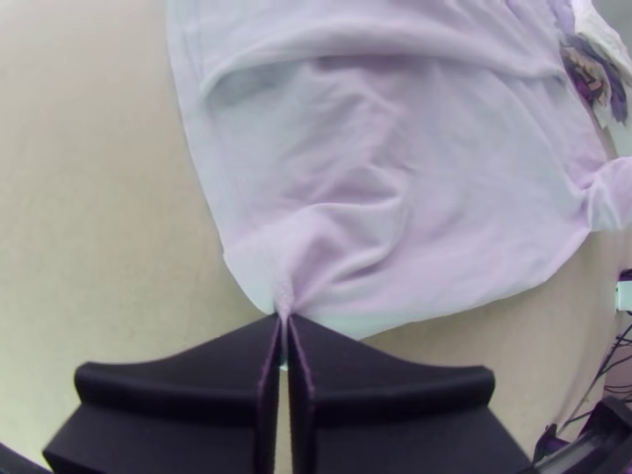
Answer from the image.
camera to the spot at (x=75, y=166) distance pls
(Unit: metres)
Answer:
0.136 metres.
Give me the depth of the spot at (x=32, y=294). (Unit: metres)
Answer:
0.118 metres.
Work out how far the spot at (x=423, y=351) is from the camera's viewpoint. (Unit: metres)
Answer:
0.186 metres.
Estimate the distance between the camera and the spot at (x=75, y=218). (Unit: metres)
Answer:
0.133 metres.
